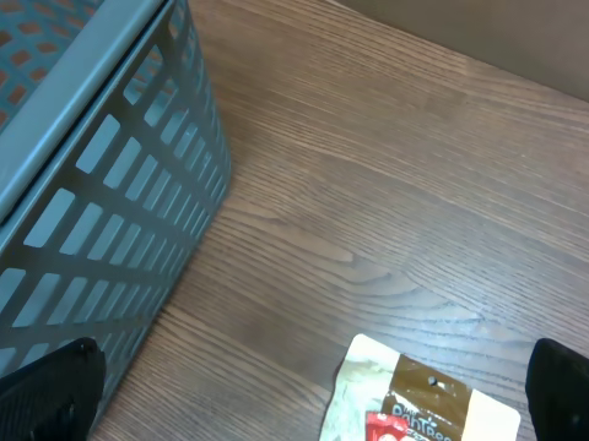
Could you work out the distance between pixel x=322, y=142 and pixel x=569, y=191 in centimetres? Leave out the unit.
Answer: 25.5
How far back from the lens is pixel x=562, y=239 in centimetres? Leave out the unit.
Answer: 37.5
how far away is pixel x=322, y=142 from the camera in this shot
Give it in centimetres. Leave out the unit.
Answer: 41.9
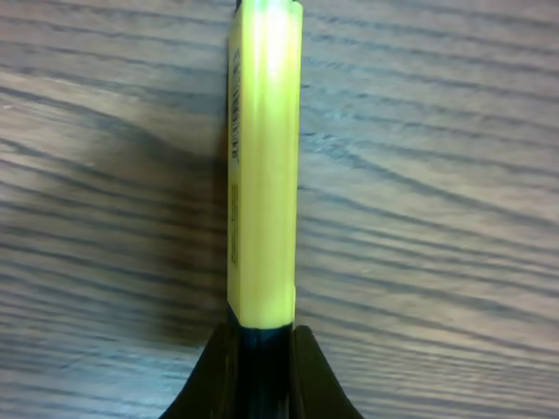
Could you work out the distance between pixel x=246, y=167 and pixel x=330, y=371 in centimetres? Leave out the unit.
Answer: 4.4
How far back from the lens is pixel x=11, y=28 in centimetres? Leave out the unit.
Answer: 9.6
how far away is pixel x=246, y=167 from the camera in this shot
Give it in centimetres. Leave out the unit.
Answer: 8.1
